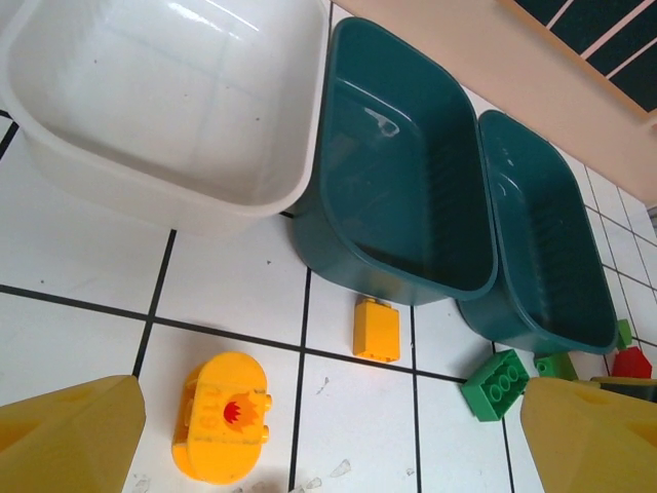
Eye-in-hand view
Distance check: which is farther from the gripper's fingertips, the flat green brick near (495, 385) or the round orange-yellow brick near (220, 417)?

The flat green brick.

Image-frame direction for moving the white tray near (153, 191) into line with the gripper: left or right?

Right.

i need to know: does the white tray near (153, 191) go farther from the camera or closer to the camera when it's moved to the small orange-yellow brick near (375, 329)?

Farther.

On which side of the small orange-yellow brick near (375, 329) does the gripper appear in the picture, right or left?

Left.

To reach the small orange-yellow brick near (375, 329), which vertical direction in the picture must the round orange-yellow brick near (220, 417) travel?

Up.

Take the white tray near (153, 191) as the reference point: in the frame, is the flat green brick near (495, 385) up or down from it?

Down.

